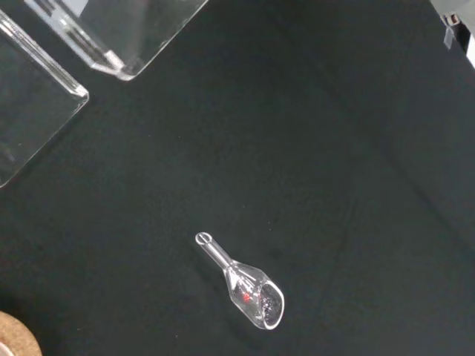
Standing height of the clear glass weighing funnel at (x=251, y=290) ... 2 centimeters.
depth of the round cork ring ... 26 centimeters.
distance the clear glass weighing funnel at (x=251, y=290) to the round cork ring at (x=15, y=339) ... 19 centimeters.
